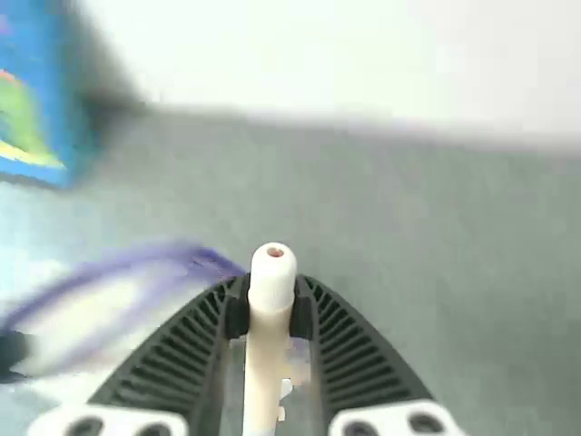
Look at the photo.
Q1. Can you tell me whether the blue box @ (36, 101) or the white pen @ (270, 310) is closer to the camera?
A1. white pen

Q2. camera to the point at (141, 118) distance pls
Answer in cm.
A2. 59.0

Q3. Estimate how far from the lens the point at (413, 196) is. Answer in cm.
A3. 44.7

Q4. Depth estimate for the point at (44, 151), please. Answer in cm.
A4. 51.4

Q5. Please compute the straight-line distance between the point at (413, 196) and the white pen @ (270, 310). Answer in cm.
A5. 35.4

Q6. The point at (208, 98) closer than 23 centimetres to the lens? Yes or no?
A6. No.

